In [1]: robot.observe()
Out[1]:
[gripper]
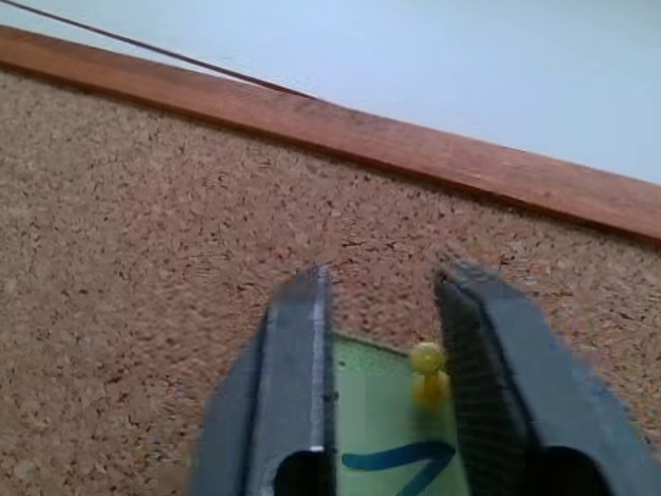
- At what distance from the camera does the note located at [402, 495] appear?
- 0.094 m
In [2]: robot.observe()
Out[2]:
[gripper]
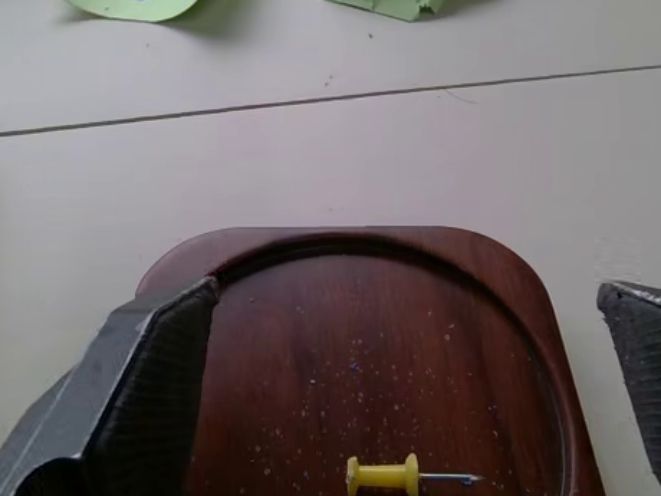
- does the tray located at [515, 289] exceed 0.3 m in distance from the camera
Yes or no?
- no
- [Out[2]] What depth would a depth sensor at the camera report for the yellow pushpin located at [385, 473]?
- 0.111 m
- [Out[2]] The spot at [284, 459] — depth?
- 0.114 m
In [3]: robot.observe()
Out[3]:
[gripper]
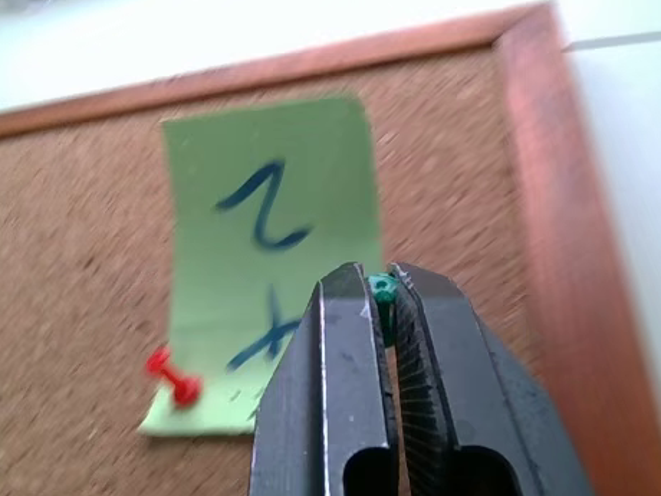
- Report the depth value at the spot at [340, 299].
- 0.081 m
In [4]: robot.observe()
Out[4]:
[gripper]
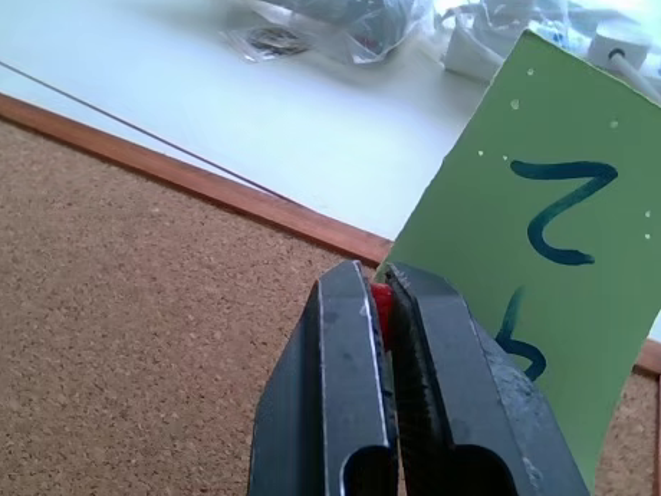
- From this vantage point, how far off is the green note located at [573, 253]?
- 0.110 m
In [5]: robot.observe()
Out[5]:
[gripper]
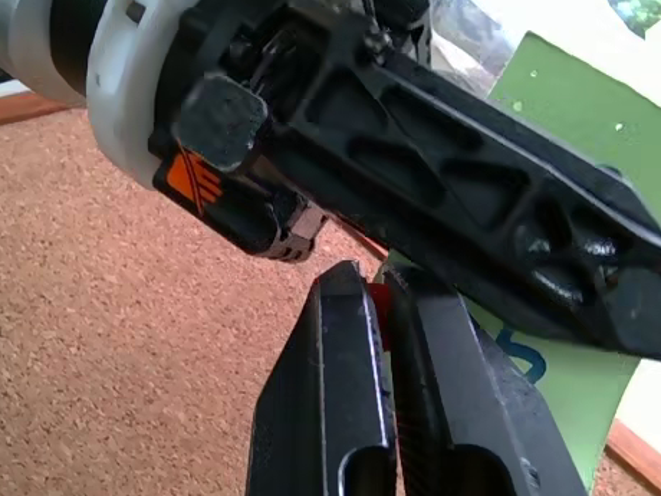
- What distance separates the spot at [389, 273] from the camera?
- 0.093 m
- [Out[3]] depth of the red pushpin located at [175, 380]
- 0.116 m
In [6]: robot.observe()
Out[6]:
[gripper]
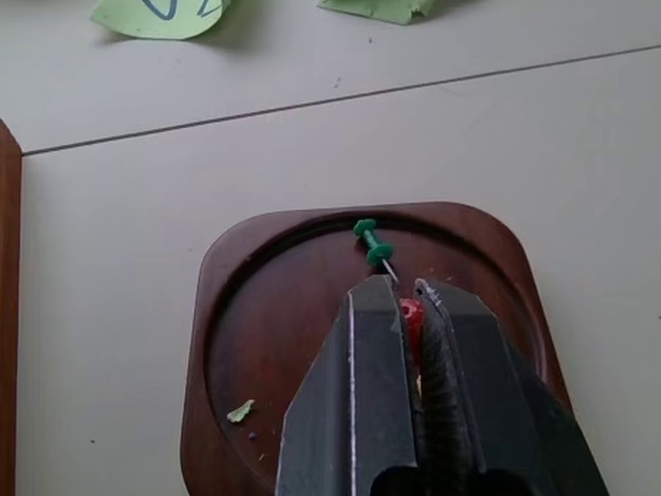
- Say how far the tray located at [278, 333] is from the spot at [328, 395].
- 0.078 m
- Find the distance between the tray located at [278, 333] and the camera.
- 0.144 m
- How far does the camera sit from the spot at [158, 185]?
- 0.190 m
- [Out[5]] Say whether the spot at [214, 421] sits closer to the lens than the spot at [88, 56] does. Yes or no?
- no
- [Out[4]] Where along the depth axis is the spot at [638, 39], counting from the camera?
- 0.303 m
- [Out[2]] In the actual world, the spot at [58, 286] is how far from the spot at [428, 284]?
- 0.093 m
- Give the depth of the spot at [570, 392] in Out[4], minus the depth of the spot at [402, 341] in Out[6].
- 0.035 m
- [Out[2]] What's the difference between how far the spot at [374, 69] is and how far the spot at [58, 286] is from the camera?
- 0.070 m
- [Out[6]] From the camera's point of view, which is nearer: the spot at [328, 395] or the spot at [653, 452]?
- the spot at [328, 395]
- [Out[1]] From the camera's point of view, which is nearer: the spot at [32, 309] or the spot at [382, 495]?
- the spot at [382, 495]
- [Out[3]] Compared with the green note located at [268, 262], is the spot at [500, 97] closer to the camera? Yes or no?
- no
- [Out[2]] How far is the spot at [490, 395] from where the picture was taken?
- 0.124 m
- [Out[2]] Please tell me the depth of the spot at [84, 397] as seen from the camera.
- 0.061 m
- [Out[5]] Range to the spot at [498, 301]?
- 0.091 m
